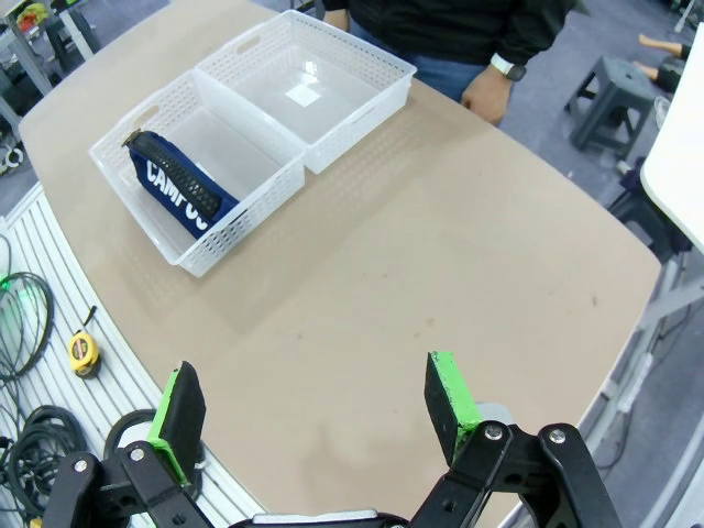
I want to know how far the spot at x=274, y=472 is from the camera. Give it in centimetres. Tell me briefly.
The estimated depth of the spot at x=274, y=472 from the camera is 43.6 cm.
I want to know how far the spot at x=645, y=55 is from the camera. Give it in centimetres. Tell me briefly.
The estimated depth of the spot at x=645, y=55 from the camera is 170.6 cm.
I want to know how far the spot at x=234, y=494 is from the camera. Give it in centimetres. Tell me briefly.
The estimated depth of the spot at x=234, y=494 from the camera is 48.0 cm.
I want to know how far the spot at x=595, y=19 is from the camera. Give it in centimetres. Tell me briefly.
The estimated depth of the spot at x=595, y=19 from the camera is 190.1 cm.
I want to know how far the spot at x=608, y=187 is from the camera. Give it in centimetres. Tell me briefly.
The estimated depth of the spot at x=608, y=187 from the camera is 137.5 cm.
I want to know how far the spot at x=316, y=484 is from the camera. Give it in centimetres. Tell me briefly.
The estimated depth of the spot at x=316, y=484 from the camera is 42.4 cm.
